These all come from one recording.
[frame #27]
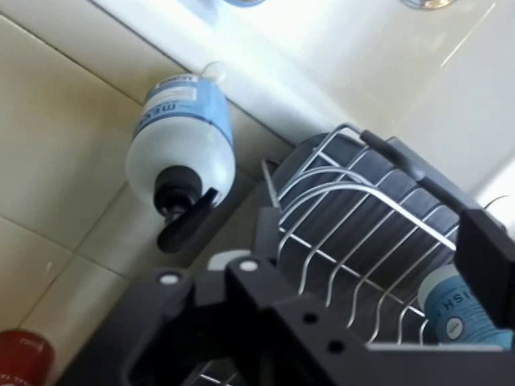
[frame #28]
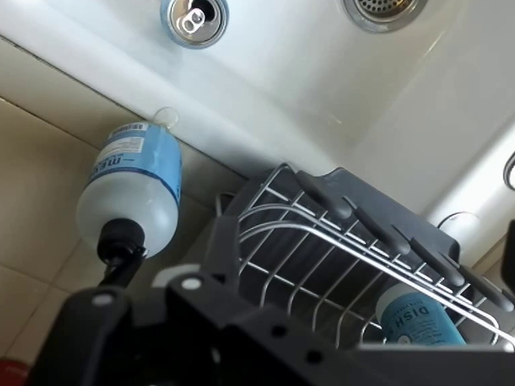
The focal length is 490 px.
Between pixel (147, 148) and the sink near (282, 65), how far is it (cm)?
28.6 cm
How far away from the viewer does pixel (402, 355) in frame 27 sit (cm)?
9.3 cm
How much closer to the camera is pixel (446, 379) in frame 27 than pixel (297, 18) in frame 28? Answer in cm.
49.7 cm
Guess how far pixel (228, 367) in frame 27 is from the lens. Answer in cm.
49.2 cm
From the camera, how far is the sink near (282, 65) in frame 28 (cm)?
60.1 cm
